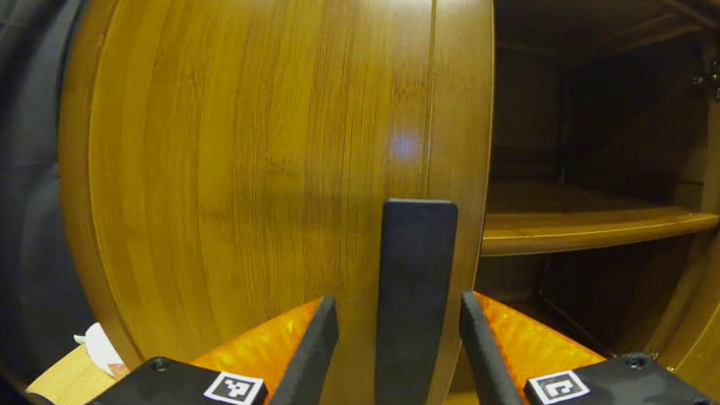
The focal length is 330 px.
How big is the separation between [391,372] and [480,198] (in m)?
0.129

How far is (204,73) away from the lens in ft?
0.484

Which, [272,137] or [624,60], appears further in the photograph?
[624,60]

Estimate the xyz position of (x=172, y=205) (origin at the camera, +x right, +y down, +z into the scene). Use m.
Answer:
(-0.109, 0.006, 0.167)

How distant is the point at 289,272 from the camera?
0.175 metres

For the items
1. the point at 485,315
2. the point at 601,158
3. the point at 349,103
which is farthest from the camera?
the point at 601,158

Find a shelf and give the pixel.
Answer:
[591, 218]

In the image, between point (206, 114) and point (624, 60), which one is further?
point (624, 60)

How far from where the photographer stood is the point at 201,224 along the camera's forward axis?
0.169 metres

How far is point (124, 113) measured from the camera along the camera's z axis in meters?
0.153

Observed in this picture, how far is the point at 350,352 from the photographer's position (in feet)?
0.615

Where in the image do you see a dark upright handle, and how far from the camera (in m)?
[413, 299], 0.158 m

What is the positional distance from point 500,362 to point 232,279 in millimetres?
149

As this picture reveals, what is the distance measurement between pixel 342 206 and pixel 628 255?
1.348 ft

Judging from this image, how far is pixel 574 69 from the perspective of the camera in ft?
1.377

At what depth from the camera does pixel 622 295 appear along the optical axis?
0.326 meters

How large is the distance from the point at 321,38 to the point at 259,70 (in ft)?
0.121

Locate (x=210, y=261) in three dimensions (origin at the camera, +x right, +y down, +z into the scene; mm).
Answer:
(-88, 41, 175)

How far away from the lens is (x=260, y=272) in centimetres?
17.6
